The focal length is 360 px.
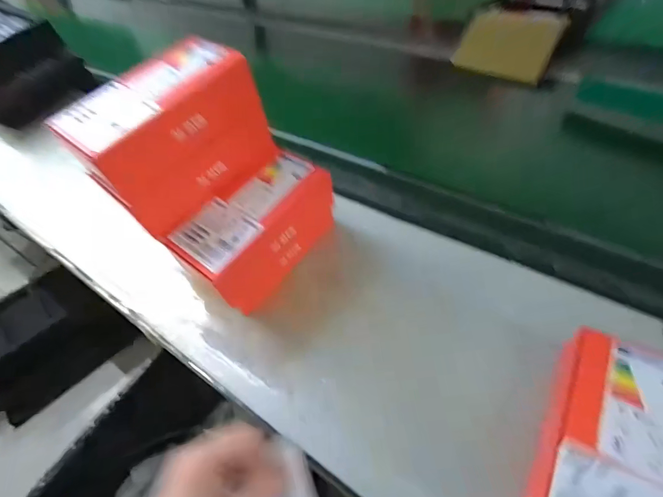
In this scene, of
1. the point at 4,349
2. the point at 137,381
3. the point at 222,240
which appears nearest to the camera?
the point at 222,240

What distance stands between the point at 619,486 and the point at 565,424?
11.3 cm

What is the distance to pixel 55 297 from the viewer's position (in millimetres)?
1154

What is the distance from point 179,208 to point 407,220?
0.297 m

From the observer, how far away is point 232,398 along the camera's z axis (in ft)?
1.277

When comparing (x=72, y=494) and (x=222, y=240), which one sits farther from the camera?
(x=72, y=494)

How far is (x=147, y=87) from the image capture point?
0.349m

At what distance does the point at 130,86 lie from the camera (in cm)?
35.0

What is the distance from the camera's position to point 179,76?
0.356 m

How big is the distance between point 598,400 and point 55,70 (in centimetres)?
108.8

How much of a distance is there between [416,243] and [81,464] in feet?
1.799

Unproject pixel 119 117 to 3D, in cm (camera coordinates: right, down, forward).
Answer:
(-19.6, -12.1, 32.8)

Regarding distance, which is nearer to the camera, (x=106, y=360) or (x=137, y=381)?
(x=137, y=381)

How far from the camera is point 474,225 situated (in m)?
0.486

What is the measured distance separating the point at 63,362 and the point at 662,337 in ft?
4.888

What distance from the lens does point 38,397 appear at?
1134mm

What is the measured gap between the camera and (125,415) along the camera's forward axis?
21.15 inches

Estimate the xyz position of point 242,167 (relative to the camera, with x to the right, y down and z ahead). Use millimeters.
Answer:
(-104, -94, 414)

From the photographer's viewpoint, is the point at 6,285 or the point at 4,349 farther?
the point at 6,285

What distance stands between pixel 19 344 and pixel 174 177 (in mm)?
1156

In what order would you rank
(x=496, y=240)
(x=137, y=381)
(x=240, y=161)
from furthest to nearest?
1. (x=137, y=381)
2. (x=496, y=240)
3. (x=240, y=161)

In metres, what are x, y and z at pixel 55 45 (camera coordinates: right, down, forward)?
(-0.589, -0.434, 0.758)

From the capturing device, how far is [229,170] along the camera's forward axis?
0.408 meters
